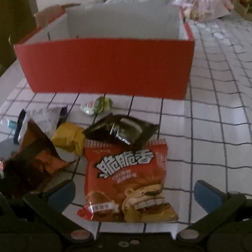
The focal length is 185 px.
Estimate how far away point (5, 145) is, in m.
0.223
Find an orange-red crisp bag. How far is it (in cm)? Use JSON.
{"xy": [129, 180], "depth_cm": 17.7}
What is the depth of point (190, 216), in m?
0.181
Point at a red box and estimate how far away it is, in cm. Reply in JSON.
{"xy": [107, 67], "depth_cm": 24.7}
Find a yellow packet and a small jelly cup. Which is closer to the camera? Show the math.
Yellow packet: pixel (69, 138), depth ≈ 21.8 cm
Small jelly cup: pixel (97, 105), depth ≈ 26.1 cm
Compare the depths: 21.8 < 26.1
Closer: yellow packet
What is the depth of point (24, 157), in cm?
16.9
